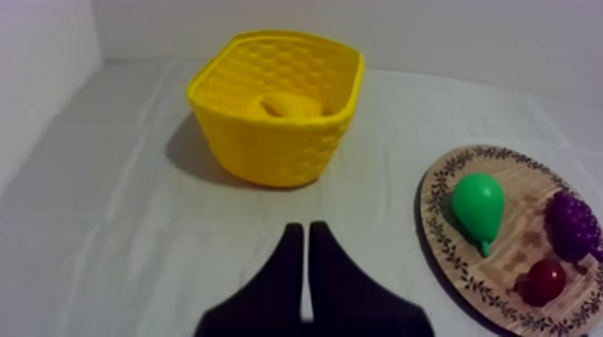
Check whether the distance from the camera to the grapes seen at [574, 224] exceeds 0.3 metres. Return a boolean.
true
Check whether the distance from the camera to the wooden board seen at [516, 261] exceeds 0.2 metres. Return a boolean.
true
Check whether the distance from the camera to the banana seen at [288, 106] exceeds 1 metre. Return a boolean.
false
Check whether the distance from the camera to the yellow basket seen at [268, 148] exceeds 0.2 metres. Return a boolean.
true
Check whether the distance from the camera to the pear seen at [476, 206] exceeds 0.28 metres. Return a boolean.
true
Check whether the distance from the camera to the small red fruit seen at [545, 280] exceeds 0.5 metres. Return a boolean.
false
